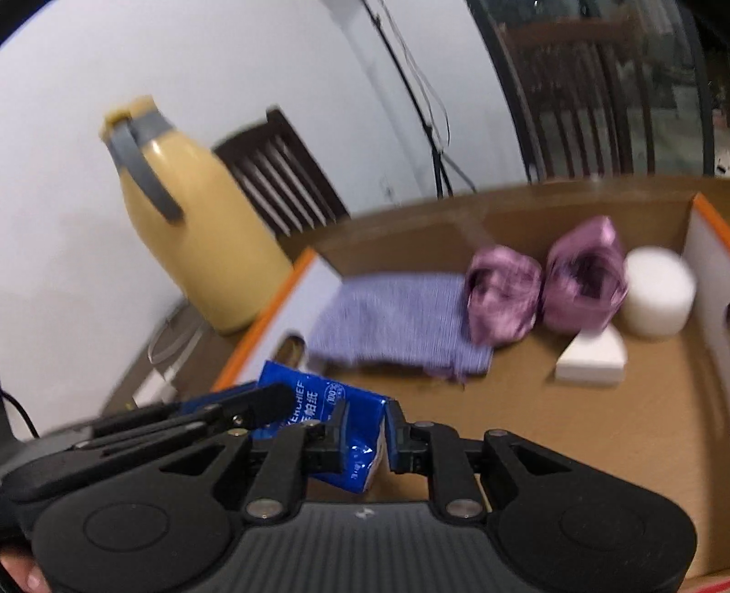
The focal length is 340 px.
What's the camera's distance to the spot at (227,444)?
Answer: The camera is 82 millimetres from the spot at (227,444).
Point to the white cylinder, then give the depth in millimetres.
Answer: (657,291), 152 millimetres
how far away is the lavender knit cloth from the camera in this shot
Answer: About 241 millimetres.
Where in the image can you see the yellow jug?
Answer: (191,228)
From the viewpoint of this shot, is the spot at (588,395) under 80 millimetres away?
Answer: Nope
